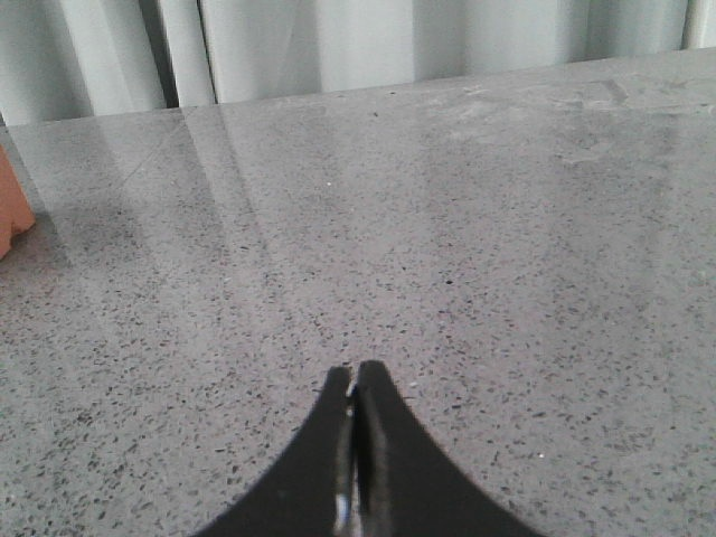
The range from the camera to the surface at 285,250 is 0.330 metres.
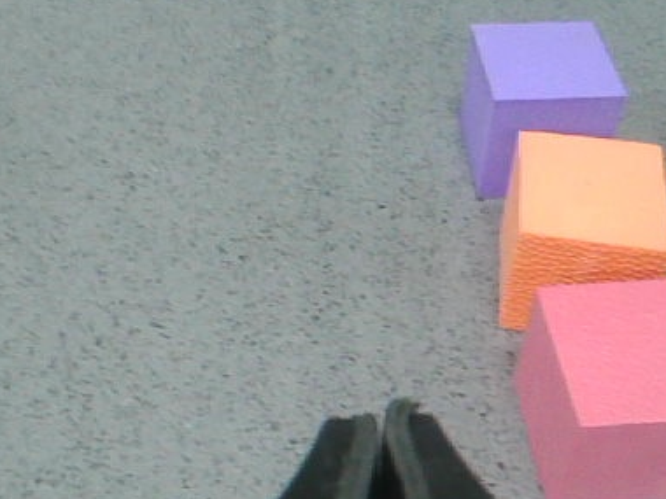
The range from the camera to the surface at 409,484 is 0.091 metres.
